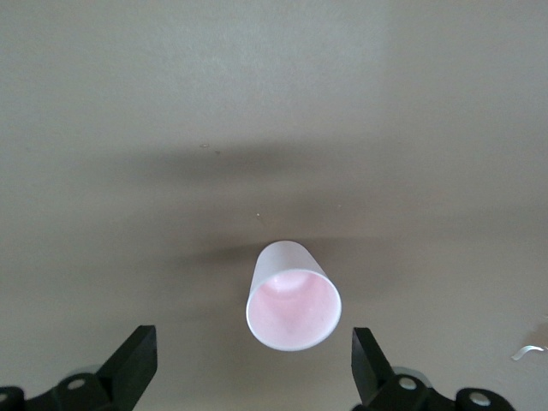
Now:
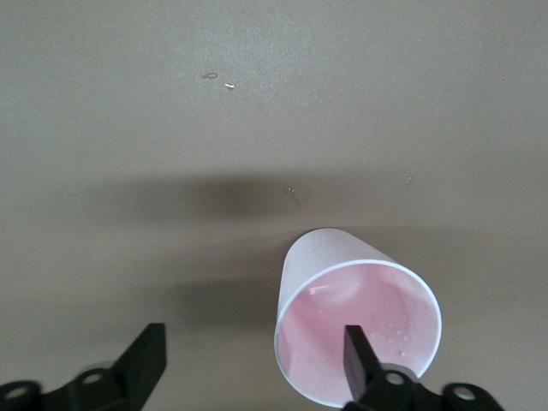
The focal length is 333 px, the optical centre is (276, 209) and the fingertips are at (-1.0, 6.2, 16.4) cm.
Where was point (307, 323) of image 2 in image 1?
[271, 301]
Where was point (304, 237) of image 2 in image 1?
[269, 247]
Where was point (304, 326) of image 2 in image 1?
[268, 304]
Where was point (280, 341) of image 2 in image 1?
[249, 311]
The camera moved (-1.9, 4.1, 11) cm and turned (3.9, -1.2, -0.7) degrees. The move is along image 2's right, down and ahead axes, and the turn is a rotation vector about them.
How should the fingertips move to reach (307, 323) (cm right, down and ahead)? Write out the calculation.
In image 1: (271, 301)
Lens distortion: small
Without the rotation = (271, 301) rotated by (-3.9, 1.2, 0.7) degrees = (277, 326)
Shift in x = 277 - 307 = -30 px
Pixels from centre = 277 - 276 = 1 px
Depth = (focal length * move right - pixels from centre * move ahead) / shift = (333 * (-1.9) - 1 * 11) / (-30) = (-632.7 - 11) / (-30) = -643.7 / (-30) = 21.5 cm
Right of the camera = (x - centre x) * depth / focal length = (307 - 276) * 21.5 / 333 = 2.0 cm
Down from the camera = (y - centre y) * depth / focal length = (323 - 209) * 21.5 / 333 = 7.4 cm
From the fingertips = (right, down, depth) - fingertips = (2.0, 7.4, 21.5) - (-1.0, 6.2, 16.4) = (3.0, 1.2, 5.1) cm
Would the fingertips close on that exact spot? no
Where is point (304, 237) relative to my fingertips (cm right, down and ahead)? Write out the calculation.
In image 1: (269, 247)
Lens distortion: small
Without the rotation = (269, 247) rotated by (-3.9, 1.2, 0.7) degrees = (275, 270)
Shift in y = 270 - 237 = 33 px
Pixels from centre = 270 - 209 = 61 px
Depth = (focal length * move down - pixels from centre * move ahead) / shift = (333 * 4.1 - 61 * 11) / 33 = (1365.3 - 671) / 33 = 694.3 / 33 = 21.0 cm
Right of the camera = (x - centre x) * depth / focal length = (304 - 276) * 21.0 / 333 = 1.8 cm
Down from the camera = (y - centre y) * depth / focal length = (237 - 209) * 21.0 / 333 = 1.8 cm
From the fingertips = (right, down, depth) - fingertips = (1.8, 1.8, 21.0) - (-1.0, 6.2, 16.4) = (2.8, -4.4, 4.6) cm
Would the fingertips close on that exact spot? no
